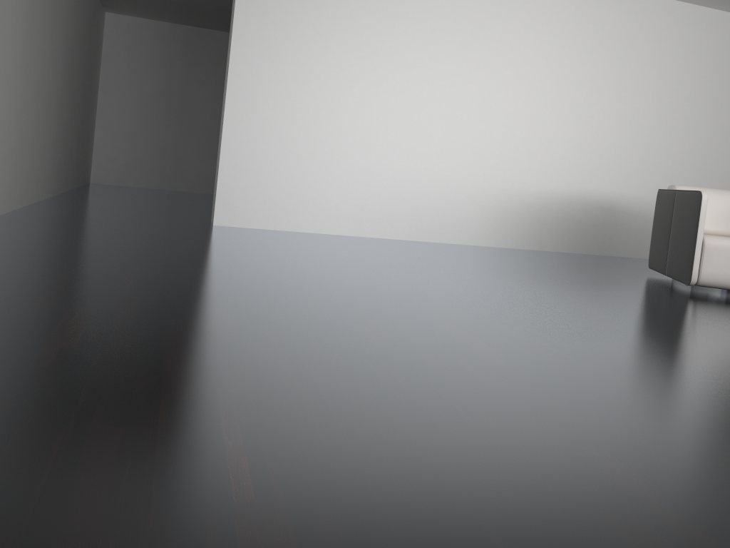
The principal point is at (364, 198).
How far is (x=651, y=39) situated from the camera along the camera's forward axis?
5967 millimetres

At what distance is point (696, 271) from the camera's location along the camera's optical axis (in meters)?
3.97

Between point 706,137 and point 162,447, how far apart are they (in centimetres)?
640

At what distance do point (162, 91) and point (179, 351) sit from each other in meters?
7.40

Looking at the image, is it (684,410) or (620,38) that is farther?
(620,38)

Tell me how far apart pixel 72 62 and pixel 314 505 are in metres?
6.21

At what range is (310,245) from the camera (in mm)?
4378

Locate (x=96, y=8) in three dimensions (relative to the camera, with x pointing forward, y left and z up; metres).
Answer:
(7.46, 3.19, 2.26)

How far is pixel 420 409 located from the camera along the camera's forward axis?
4.92 ft

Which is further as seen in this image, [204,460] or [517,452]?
[517,452]

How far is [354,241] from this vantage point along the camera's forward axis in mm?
4890

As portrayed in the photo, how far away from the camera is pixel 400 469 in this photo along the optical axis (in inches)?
46.7

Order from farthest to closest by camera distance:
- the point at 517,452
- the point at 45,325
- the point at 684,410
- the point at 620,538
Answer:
1. the point at 45,325
2. the point at 684,410
3. the point at 517,452
4. the point at 620,538

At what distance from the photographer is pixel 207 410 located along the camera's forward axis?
136 cm

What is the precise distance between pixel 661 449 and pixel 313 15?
14.1 ft

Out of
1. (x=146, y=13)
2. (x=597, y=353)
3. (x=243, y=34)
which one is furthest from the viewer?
(x=146, y=13)

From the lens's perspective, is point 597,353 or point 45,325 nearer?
point 45,325

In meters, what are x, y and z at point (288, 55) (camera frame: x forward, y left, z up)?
(5.01, 0.61, 1.14)

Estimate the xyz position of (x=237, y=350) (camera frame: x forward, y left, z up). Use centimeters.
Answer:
(181, 37, -44)

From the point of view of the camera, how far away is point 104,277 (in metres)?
2.60

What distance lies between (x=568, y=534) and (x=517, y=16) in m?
5.12

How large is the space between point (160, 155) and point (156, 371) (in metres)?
7.45

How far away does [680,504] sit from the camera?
1169 millimetres
